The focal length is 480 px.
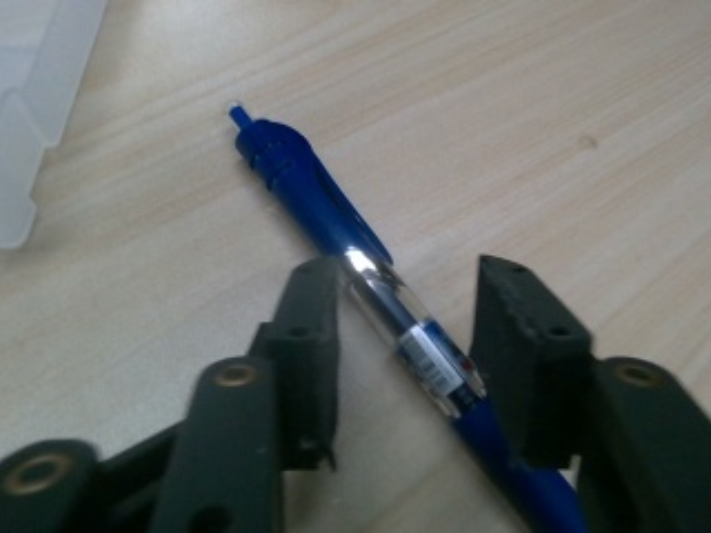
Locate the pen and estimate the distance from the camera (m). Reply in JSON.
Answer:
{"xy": [318, 205], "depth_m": 0.112}

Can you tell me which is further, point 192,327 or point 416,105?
point 416,105

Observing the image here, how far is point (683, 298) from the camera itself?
13.2cm

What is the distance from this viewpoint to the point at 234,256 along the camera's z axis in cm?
11.8

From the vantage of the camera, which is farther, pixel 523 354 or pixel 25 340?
pixel 25 340

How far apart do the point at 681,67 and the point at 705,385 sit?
12.0 centimetres

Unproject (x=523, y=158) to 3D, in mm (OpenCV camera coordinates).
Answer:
(51, -32, 145)

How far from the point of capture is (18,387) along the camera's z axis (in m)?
0.100

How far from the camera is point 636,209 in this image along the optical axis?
0.468ft

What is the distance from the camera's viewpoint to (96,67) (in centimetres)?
13.6

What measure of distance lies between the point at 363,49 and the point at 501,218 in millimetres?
71

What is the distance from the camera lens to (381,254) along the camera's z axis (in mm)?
106

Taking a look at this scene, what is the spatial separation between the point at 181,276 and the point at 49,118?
0.053 metres

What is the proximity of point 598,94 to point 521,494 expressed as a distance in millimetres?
135

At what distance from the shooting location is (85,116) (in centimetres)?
12.9

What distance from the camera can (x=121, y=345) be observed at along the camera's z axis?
106 millimetres

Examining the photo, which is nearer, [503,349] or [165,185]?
[503,349]

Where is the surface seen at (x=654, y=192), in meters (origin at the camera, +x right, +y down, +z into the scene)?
(0.092, -0.023, 0.146)
